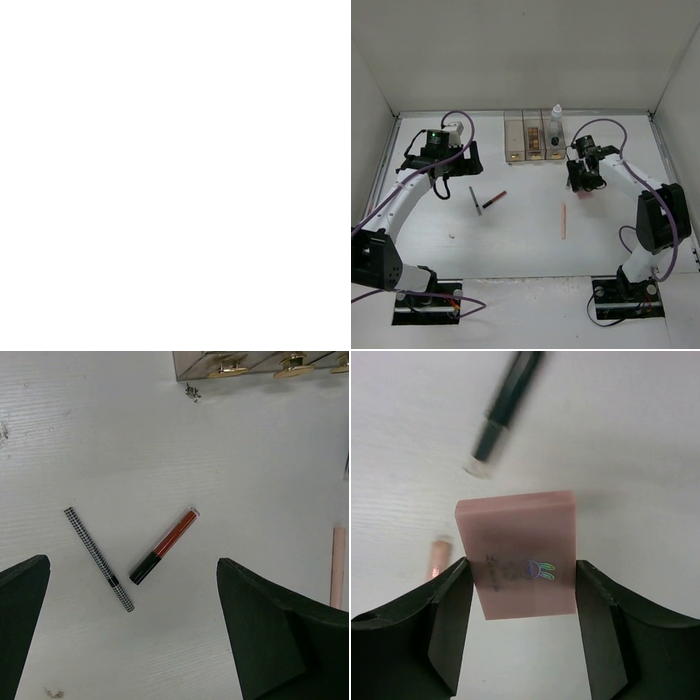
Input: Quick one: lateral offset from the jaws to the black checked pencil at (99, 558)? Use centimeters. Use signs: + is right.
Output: -3.9
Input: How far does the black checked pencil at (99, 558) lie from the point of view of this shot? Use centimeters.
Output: 29.2
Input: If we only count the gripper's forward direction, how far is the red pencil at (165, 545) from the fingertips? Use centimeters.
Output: 10.0
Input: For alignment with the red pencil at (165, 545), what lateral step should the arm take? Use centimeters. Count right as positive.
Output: +3.0
